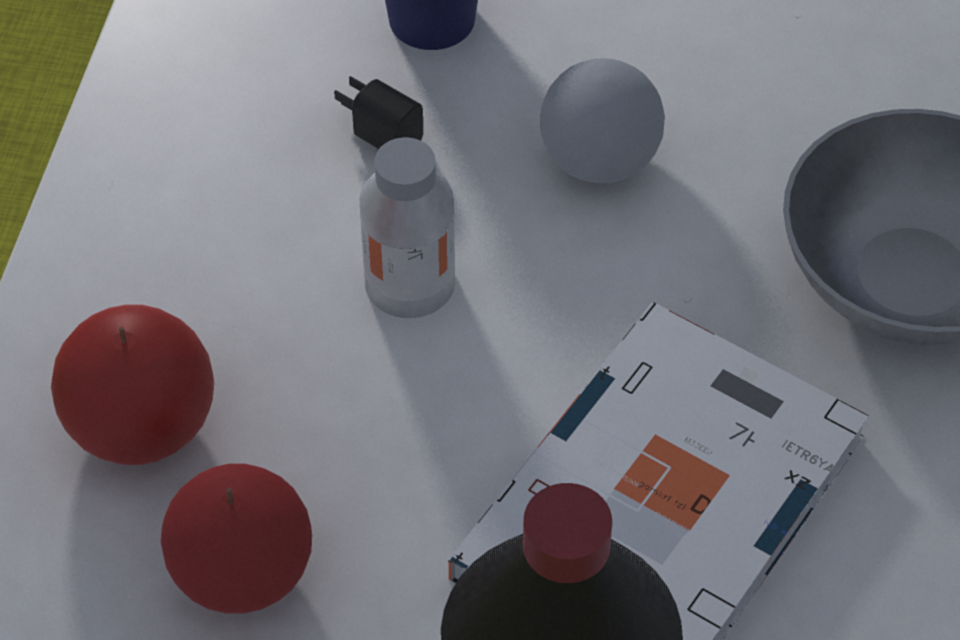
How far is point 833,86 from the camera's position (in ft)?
4.37

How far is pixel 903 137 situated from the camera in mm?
1263

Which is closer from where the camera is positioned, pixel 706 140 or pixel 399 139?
pixel 399 139

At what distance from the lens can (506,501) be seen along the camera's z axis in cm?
114.8

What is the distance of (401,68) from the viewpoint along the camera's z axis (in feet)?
4.40

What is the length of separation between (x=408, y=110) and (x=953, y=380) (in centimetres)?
32.0

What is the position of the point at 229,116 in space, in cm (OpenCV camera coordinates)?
(-13.9, -11.3, 131.9)

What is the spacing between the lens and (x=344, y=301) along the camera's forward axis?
1244 mm

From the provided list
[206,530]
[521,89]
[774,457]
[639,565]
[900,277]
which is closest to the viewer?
[639,565]

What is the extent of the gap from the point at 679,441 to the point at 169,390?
249mm

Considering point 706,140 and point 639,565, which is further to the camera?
point 706,140

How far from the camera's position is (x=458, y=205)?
4.205ft

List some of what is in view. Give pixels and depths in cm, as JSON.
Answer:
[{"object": "bottle", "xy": [407, 231], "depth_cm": 118.1}, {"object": "book", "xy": [688, 464], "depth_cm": 116.1}]

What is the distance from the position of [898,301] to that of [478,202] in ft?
0.75

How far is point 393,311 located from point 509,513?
0.14m

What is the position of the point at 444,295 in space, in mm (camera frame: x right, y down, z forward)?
(-18, -13, 1236)

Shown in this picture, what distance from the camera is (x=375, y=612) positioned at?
1.14 metres

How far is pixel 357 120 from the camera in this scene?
1291mm
